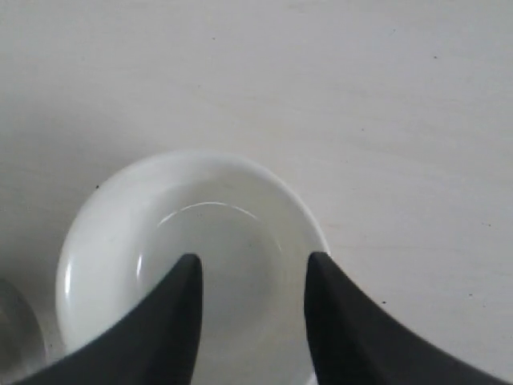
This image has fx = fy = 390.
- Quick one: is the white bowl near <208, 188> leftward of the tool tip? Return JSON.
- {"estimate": true}
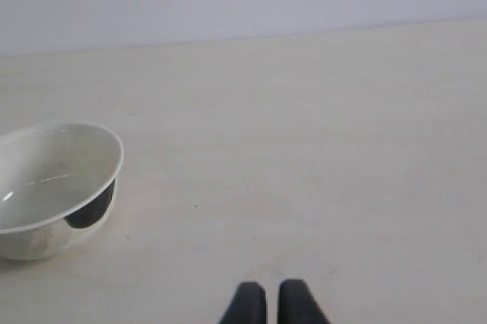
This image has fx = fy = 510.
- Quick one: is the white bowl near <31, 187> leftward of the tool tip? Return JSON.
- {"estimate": true}
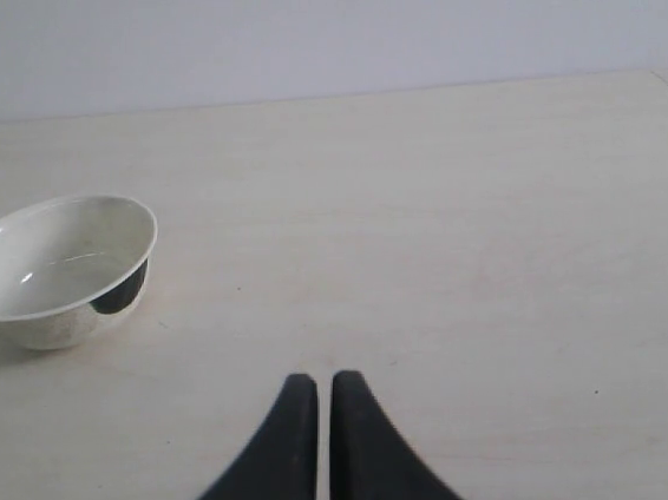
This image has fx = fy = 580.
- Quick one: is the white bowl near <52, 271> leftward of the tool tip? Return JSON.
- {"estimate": true}
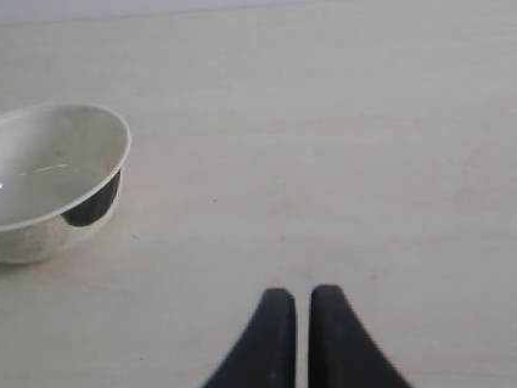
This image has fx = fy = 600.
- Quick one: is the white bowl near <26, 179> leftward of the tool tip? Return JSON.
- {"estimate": true}
